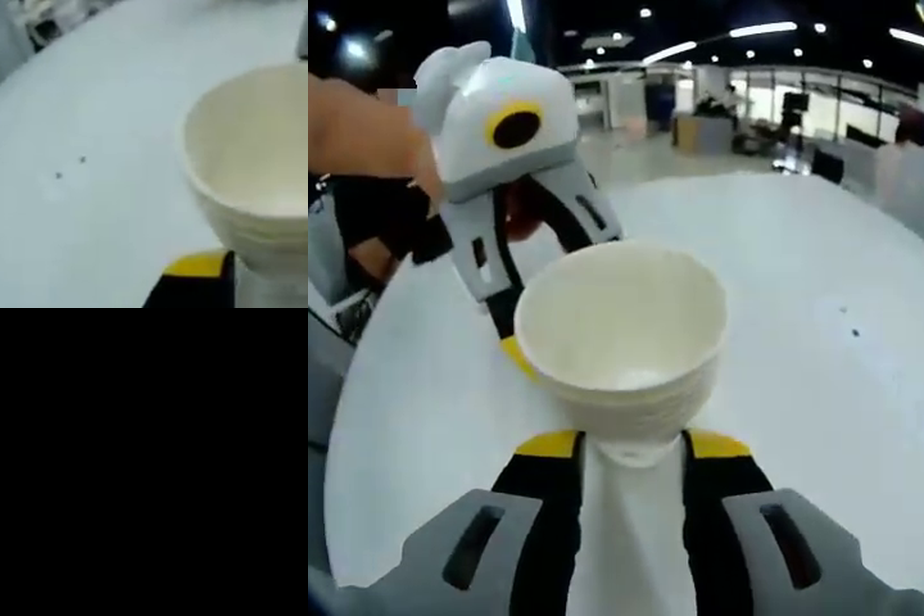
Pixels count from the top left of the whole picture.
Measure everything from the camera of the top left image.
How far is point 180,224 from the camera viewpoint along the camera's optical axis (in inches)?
8.02

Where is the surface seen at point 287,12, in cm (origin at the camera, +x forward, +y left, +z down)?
(43.1, -22.9, -26.8)

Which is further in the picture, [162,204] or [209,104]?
[162,204]

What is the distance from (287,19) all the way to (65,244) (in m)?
0.468

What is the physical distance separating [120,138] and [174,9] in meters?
0.465

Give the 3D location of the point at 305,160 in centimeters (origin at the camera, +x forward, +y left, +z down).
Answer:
(10.9, -6.5, 0.3)

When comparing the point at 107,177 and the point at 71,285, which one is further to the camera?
the point at 107,177

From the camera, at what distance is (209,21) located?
487 millimetres

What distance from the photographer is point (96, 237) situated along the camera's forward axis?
226 mm

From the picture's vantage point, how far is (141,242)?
0.206 metres

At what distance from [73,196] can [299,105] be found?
228 mm

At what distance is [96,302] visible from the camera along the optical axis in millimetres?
185

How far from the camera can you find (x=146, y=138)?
0.289m

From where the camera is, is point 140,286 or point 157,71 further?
point 157,71

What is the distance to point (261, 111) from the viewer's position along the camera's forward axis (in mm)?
111

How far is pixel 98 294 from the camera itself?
0.622 feet

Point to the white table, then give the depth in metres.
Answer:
[59, 190], 0.285 metres

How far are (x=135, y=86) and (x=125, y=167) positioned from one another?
0.498 ft
